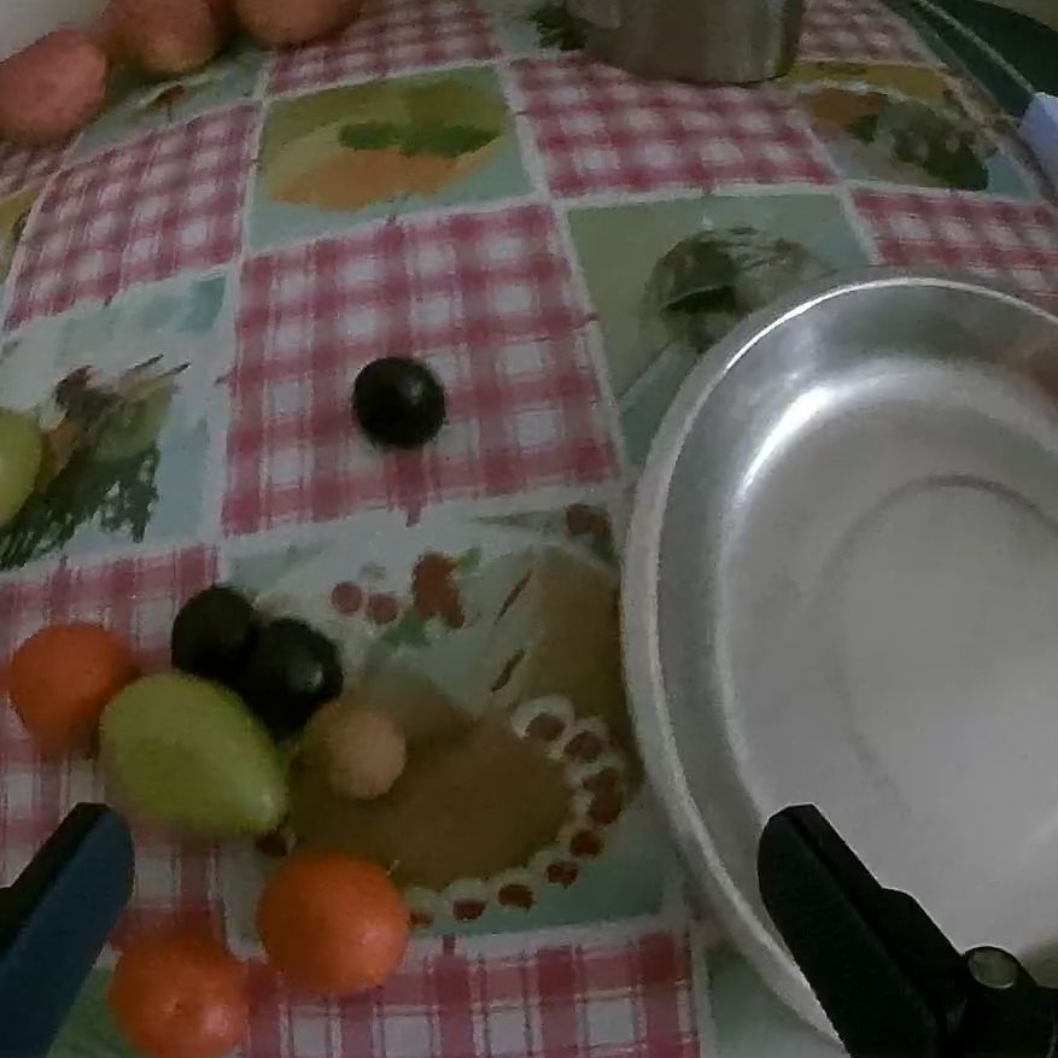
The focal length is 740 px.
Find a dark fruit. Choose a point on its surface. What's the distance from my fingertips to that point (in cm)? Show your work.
Where the fingertips would meet: at (447, 803), depth ≈ 12.9 cm
Dark fruit: at (393, 398), depth ≈ 20.5 cm
Ahead = object depth - fingertip depth = 20.5 - 12.9 = 7.6 cm
Right of the fingertips ≈ -1.5 cm
Down from the fingertips ≈ -9.4 cm
Distance = √(ahead² + right² + down²) = √(7.6² + (-1.5)² + (-9.4)²) = 12.2 cm
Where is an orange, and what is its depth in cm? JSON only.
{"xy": [333, 921], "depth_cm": 15.4}
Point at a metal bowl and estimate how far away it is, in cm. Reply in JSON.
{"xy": [942, 589], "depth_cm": 18.3}
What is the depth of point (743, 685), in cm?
18.2
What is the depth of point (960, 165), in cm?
23.3
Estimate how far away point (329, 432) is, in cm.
23.0
